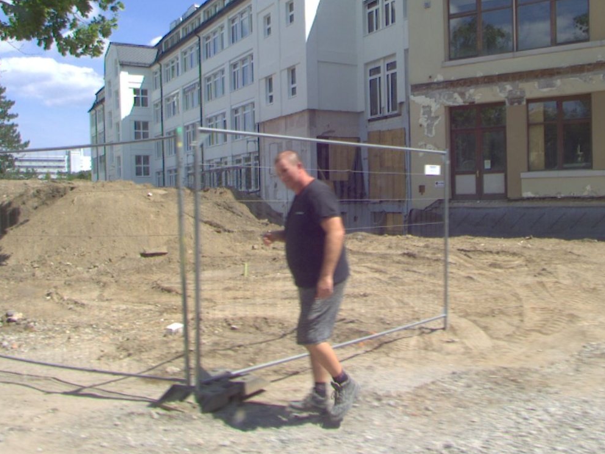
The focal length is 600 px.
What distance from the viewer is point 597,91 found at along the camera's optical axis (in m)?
19.8

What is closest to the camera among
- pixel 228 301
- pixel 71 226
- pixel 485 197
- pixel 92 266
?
pixel 228 301

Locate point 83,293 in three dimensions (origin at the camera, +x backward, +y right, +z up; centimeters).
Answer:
(-981, -349, -101)

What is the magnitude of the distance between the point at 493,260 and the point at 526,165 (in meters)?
9.86

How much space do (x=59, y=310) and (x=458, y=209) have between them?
1725 cm

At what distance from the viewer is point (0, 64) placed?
15496 mm

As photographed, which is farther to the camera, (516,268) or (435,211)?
(435,211)

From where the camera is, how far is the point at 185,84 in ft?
208

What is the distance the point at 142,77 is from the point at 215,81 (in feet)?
68.1

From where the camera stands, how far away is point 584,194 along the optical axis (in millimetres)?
20230

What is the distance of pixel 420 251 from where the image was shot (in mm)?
14234

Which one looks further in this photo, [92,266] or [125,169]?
[125,169]

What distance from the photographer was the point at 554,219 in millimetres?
20783

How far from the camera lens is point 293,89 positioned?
119ft

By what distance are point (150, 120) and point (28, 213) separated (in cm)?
6005

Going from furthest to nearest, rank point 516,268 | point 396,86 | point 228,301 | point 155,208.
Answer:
point 396,86, point 155,208, point 516,268, point 228,301

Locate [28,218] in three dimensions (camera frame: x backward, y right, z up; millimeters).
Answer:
(-16710, -7464, 239)

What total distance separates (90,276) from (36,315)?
394cm

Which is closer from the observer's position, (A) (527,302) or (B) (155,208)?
(A) (527,302)

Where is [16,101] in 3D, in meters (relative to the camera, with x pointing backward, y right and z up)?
(-69.83, -32.79, 13.94)

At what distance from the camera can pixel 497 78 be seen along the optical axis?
71.1 feet

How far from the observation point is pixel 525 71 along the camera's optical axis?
21.0m

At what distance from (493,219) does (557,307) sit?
47.3ft
